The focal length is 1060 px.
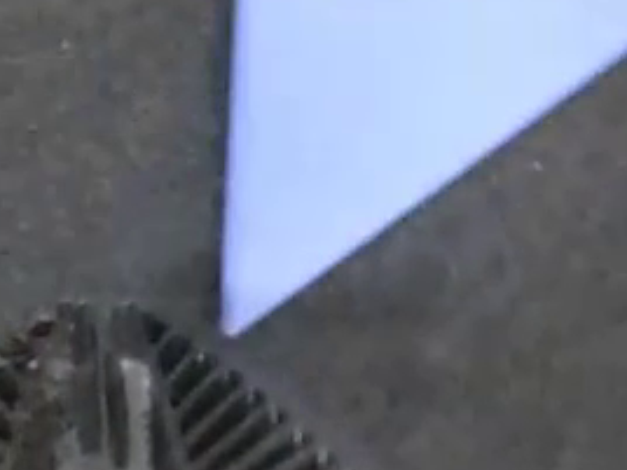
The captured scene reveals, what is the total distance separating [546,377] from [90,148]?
7.2 cm

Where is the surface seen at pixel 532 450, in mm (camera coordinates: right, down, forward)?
(31, 31, 162)

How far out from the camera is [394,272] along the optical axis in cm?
14.4

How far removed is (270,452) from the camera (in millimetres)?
102

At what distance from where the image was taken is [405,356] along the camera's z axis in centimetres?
15.2

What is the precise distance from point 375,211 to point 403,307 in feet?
0.058

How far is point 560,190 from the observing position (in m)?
0.140

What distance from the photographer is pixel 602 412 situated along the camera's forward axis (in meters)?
0.159

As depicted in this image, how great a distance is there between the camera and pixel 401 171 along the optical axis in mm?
133

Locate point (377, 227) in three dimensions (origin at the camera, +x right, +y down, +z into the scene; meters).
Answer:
(0.008, -0.001, 0.138)

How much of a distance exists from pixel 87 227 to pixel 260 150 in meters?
0.025

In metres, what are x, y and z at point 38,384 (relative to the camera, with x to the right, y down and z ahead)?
(-0.030, 0.016, 0.113)

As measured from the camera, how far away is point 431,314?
149 millimetres

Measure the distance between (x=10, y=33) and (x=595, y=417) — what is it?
0.097 metres

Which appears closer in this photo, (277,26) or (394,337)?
(277,26)

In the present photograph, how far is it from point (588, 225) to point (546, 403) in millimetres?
29

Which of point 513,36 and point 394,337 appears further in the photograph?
point 394,337

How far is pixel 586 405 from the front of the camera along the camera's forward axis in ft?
0.519

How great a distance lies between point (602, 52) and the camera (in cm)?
12.8

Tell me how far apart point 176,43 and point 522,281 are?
0.186ft
